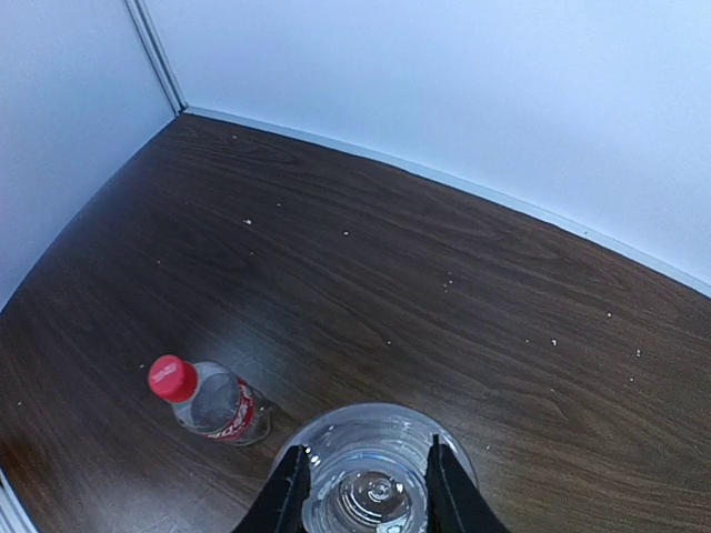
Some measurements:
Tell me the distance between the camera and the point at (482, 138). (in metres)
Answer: 0.447 m
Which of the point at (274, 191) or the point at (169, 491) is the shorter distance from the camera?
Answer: the point at (169, 491)
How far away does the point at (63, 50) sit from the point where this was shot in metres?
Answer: 0.444 m
